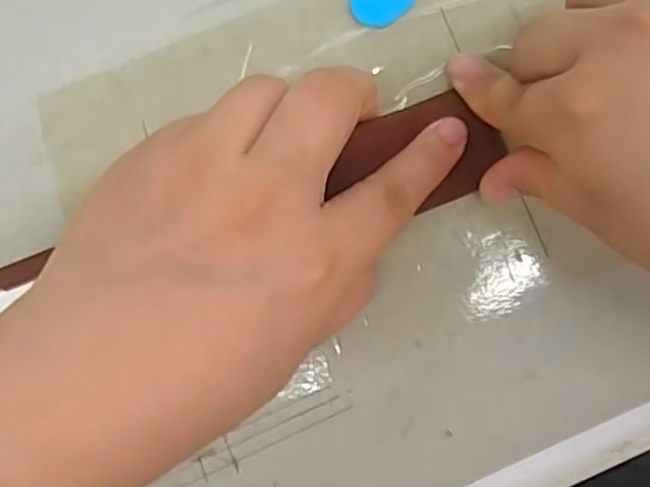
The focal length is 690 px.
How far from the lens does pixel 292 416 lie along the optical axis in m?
0.238

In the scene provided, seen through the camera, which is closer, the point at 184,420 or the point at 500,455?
the point at 184,420

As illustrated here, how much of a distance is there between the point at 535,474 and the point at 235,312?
0.412 feet

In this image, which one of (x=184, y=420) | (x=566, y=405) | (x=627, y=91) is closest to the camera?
(x=627, y=91)

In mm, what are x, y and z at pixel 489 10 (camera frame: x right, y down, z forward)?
(59, -83, 240)

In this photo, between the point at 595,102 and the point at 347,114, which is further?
the point at 347,114

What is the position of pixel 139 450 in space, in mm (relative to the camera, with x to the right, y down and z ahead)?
(-45, 51, 176)

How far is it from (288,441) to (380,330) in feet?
0.161

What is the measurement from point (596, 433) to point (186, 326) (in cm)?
14.6

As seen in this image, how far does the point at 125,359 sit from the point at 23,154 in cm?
11.0

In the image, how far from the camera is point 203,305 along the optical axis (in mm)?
177

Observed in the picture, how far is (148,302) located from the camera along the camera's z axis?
17.7 centimetres

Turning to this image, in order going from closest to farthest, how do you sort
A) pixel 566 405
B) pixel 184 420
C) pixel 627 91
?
pixel 627 91, pixel 184 420, pixel 566 405

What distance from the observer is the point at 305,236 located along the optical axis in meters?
0.184

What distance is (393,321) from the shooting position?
0.239 meters

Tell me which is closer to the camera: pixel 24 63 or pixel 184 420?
pixel 184 420

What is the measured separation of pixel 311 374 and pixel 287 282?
0.221 ft

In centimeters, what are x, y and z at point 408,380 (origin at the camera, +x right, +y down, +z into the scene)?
(2.9, 4.7, 23.6)

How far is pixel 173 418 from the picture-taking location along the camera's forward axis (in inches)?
6.96

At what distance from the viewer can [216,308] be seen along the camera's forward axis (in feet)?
0.583

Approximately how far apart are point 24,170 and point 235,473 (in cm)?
12.8

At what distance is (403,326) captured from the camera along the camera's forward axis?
23.8 cm

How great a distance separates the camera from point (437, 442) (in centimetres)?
23.7
